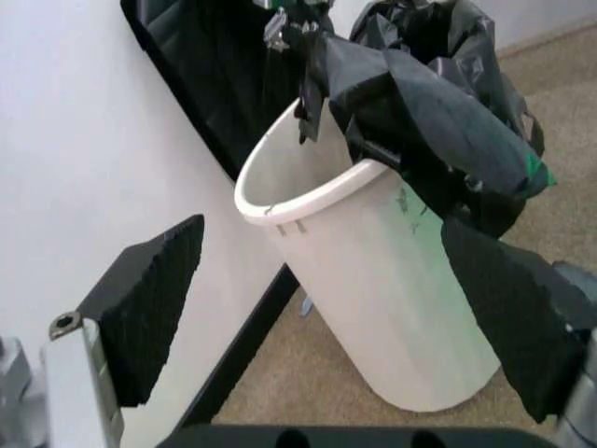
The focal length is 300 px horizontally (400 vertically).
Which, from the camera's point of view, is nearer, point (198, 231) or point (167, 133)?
point (198, 231)

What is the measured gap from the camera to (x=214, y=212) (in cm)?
53.3

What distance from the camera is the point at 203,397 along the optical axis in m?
0.529

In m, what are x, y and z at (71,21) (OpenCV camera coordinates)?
(-0.305, -0.207, 0.408)

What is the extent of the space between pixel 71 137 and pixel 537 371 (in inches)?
20.13

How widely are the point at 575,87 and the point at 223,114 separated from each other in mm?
614

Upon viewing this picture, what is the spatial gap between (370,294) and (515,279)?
7.41 inches

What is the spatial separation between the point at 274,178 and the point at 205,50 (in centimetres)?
22.8

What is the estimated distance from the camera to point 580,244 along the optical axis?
1.224ft

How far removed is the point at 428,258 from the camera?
0.840 feet

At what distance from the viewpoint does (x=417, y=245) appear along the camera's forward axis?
0.813 ft

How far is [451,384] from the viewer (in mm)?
327

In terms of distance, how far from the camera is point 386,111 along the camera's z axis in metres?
0.175

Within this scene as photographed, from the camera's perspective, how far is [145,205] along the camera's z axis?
18.39 inches

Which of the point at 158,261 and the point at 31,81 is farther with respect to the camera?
the point at 31,81

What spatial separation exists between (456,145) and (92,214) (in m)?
0.461

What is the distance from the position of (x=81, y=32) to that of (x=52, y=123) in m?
0.103

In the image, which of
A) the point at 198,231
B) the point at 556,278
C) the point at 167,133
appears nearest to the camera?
the point at 556,278

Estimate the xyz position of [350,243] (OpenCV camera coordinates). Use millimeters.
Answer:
(43, 10, 243)

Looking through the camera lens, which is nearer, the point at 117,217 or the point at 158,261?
the point at 158,261

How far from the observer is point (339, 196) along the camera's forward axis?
0.216 meters

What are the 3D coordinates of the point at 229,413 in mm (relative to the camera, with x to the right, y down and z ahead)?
(-119, 246, 530)

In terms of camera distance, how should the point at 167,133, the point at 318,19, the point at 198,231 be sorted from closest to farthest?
the point at 198,231, the point at 318,19, the point at 167,133
